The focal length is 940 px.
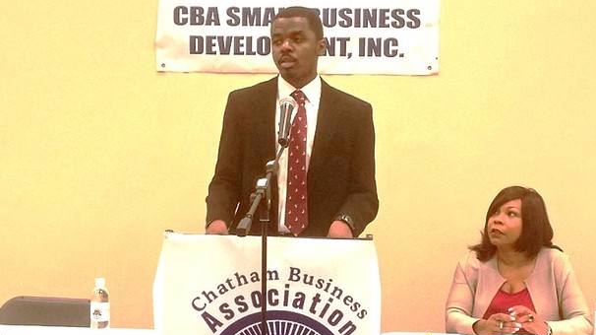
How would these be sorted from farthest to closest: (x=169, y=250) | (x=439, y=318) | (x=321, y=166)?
(x=439, y=318) > (x=321, y=166) > (x=169, y=250)

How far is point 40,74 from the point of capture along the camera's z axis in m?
4.38

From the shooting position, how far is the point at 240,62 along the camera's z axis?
14.1 feet

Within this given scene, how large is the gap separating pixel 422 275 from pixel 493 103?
2.77ft

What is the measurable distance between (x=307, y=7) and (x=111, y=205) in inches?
50.6

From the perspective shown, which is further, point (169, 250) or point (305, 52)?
point (305, 52)

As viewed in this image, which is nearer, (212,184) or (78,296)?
(212,184)

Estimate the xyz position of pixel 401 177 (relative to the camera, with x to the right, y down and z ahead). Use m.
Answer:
(0.47, 0.05, 4.30)

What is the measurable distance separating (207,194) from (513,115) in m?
1.44

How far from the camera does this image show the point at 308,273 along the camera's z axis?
94.0 inches

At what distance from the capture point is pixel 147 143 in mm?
4356

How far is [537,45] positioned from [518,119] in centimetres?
34

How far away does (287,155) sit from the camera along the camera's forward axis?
365 centimetres

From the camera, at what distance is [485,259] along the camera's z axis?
3.70 meters

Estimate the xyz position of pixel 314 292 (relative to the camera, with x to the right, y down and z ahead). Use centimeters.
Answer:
(4, 32, 239)

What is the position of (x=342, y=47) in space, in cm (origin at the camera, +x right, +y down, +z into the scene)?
(20, -54, 427)

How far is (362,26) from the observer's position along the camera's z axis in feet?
14.0

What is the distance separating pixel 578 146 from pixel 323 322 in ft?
7.50

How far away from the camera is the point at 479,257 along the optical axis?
371cm

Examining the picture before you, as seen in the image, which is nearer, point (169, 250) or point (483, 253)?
point (169, 250)

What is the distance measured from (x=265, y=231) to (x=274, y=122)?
1502 millimetres

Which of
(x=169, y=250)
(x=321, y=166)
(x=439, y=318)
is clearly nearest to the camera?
(x=169, y=250)

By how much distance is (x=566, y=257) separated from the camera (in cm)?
371
